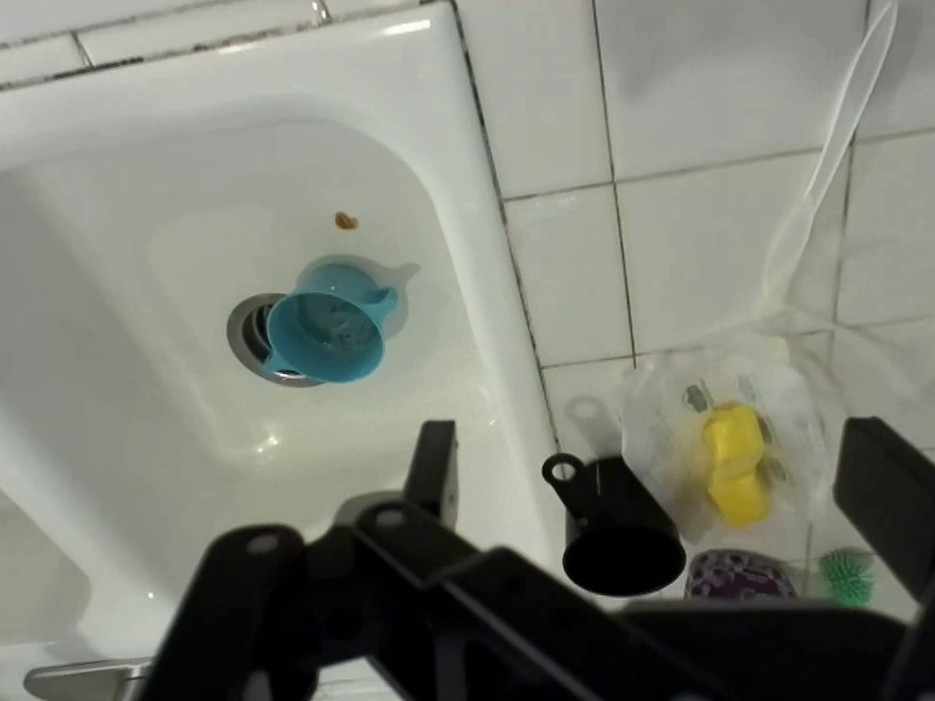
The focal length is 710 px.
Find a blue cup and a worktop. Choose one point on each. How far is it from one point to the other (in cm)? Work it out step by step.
Blue cup: at (329, 330), depth: about 60.6 cm
Worktop: at (715, 242), depth: about 36.5 cm
Offset across the image: about 26.2 cm
Depth offset = 60.6 - 36.5 = 24.1 cm
Straight-line distance = sqrt(offset across the image^2 + depth offset^2) = sqrt(26.2^2 + 24.1^2) = 35.6 cm
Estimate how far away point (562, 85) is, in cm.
31.6
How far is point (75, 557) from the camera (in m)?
0.606
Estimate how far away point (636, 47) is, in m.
0.304
